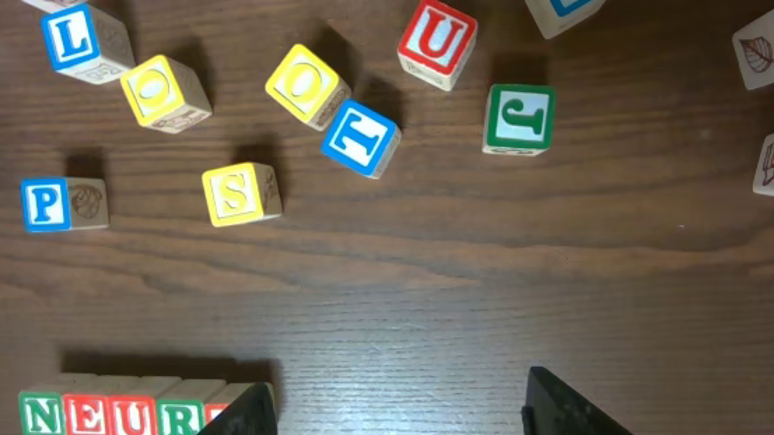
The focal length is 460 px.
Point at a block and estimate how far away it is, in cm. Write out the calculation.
Pixel: (308, 88)
Endpoints: (290, 110), (327, 66)
Size in pixels = √((327 - 290)² + (110 - 66)²) = 57 px
True size ≈ 2.9 cm
Depth = focal length · true size / size in pixels = 460 · 2.9 / 57 = 23.4 cm
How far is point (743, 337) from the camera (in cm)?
24.0
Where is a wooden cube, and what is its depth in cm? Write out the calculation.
Pixel: (161, 84)
Endpoints: (133, 111), (198, 79)
Size in pixels = √((198 - 133)² + (111 - 79)²) = 72 px
True size ≈ 4.0 cm
Depth = focal length · true size / size in pixels = 460 · 4.0 / 72 = 25.6 cm
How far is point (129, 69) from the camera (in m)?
0.266
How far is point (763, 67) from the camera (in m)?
0.212
